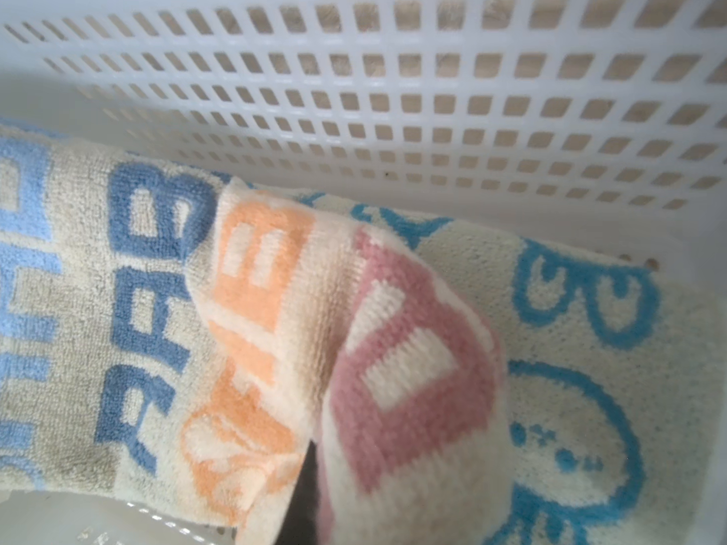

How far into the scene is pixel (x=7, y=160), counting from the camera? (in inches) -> 3.9 inches
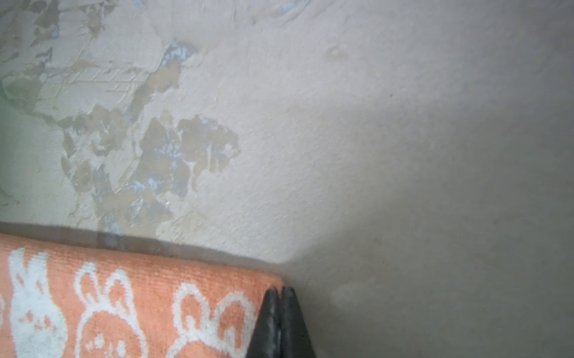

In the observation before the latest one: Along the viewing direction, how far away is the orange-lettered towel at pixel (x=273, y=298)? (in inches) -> 3.6 inches
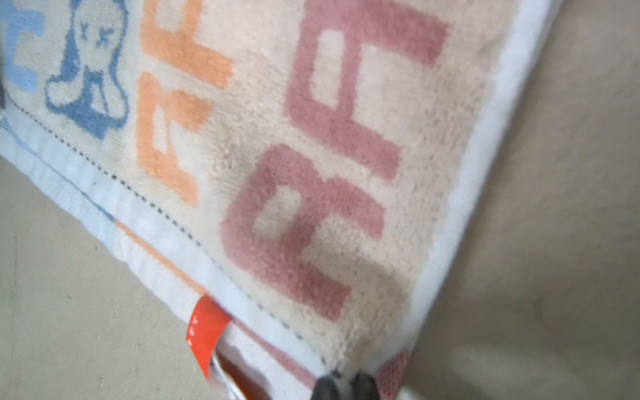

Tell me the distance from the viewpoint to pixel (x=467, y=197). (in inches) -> 3.5 inches
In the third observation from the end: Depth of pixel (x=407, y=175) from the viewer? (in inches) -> 5.7 inches
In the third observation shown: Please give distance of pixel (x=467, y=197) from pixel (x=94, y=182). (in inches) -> 6.2 inches
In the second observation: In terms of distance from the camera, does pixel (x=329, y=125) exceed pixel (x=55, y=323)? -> No
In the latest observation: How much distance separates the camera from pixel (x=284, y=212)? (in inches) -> 4.5 inches
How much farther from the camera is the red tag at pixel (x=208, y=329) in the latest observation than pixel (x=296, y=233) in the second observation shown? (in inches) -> 1.4 inches
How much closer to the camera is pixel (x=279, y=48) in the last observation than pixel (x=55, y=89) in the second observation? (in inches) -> 1.9 inches
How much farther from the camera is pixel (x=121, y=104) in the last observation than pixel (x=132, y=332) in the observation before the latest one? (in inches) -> 1.4 inches
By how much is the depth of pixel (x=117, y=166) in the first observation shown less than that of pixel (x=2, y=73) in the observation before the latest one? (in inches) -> 2.9 inches
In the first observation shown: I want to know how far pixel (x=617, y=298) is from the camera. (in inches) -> 4.0 inches
